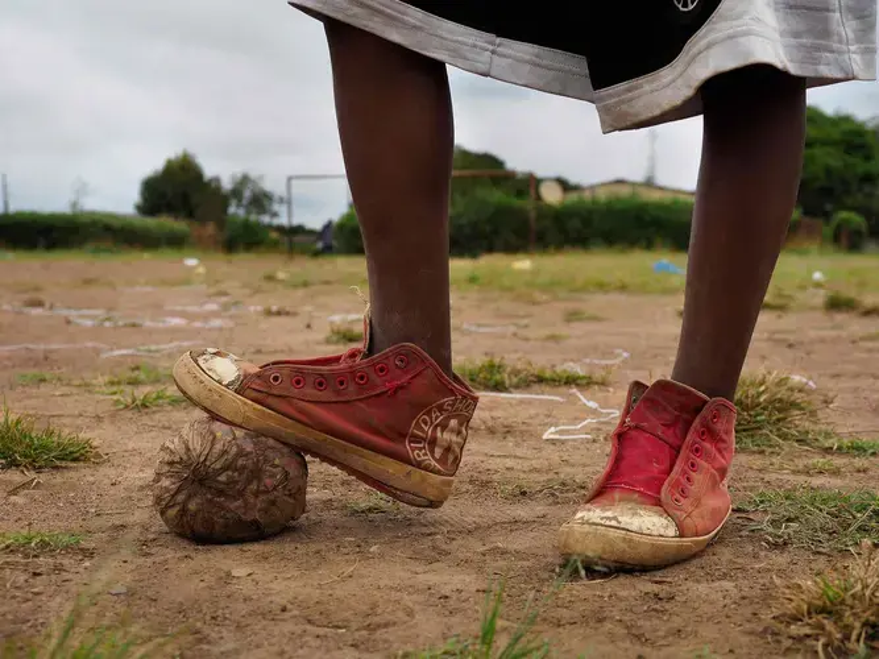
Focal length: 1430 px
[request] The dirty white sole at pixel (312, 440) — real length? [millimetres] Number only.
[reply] 229
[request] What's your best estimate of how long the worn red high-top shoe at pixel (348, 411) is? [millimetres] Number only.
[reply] 233
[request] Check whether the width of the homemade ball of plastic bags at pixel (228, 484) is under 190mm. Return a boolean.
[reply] True
